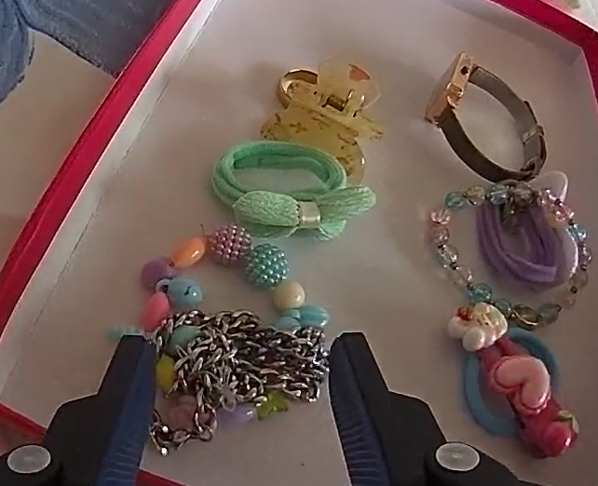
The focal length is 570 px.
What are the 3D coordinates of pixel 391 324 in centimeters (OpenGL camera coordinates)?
(3.1, -2.7, -18.8)

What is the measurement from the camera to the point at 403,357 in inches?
7.22

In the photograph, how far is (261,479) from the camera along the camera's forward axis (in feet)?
0.493

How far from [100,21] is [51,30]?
2.0 cm

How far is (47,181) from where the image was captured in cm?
17.1

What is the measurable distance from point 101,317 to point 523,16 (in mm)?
281

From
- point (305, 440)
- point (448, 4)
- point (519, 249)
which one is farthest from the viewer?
point (448, 4)

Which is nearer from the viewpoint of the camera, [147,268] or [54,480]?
[54,480]

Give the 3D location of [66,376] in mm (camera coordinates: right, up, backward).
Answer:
(-63, -38, -147)

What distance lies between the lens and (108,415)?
9.0 centimetres

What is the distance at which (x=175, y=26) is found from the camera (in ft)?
0.678

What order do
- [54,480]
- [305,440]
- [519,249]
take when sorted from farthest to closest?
[519,249]
[305,440]
[54,480]

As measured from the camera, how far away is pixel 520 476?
170 millimetres

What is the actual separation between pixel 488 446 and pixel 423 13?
0.725ft

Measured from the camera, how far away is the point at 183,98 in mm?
212

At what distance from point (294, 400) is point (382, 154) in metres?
0.108

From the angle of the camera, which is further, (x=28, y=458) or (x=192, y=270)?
(x=192, y=270)

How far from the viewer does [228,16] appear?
24.5 cm

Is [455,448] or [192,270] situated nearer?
[455,448]

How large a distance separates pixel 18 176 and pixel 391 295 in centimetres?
13.0

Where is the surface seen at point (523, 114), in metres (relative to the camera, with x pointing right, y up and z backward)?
(0.109, 0.060, -0.259)

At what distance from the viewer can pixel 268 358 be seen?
0.166 m

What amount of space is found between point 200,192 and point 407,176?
83mm
